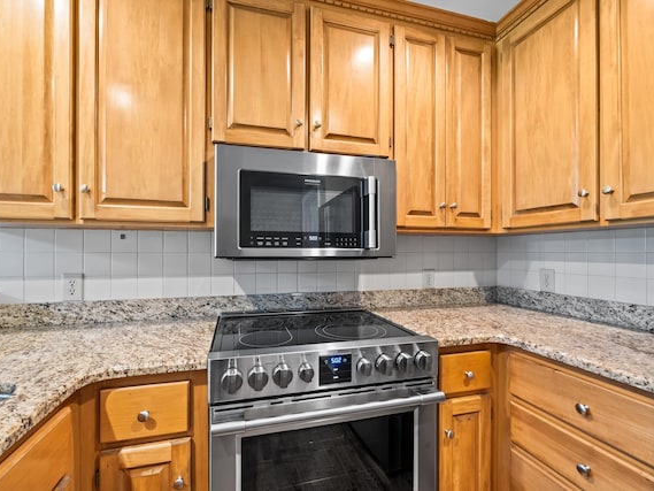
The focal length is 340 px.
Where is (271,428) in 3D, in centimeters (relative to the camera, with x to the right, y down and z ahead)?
(-17, 57, 105)

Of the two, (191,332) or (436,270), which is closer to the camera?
(191,332)

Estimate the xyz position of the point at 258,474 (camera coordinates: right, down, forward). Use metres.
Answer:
(-0.22, 0.72, 1.07)

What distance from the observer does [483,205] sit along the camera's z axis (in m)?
1.72

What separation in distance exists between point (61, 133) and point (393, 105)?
133 cm

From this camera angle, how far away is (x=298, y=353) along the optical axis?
110 cm

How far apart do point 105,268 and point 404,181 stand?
4.66 ft

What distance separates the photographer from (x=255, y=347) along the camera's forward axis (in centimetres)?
116

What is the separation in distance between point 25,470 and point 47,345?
57 cm

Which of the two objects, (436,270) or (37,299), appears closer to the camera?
(37,299)

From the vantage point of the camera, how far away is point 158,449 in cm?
101

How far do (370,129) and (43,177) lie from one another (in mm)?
1278

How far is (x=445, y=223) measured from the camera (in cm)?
166

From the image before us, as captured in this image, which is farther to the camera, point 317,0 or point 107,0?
point 317,0

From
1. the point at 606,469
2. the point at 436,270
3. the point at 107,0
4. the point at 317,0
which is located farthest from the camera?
the point at 436,270

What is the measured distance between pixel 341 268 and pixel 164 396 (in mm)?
1059

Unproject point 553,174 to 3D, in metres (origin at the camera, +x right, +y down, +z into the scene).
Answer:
(0.97, -0.30, 1.46)

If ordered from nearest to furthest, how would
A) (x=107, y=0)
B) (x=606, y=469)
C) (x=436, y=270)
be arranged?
(x=606, y=469) → (x=107, y=0) → (x=436, y=270)

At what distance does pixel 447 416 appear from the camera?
130 cm

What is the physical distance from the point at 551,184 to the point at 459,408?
101 cm

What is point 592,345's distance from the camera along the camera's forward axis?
3.87ft

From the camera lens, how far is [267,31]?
4.61 feet

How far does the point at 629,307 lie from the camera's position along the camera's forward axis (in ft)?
4.73
